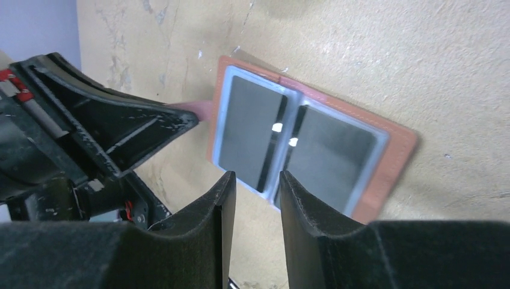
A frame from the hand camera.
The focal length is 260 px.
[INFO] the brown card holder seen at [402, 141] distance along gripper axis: 14 mm
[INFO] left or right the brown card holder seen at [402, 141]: right
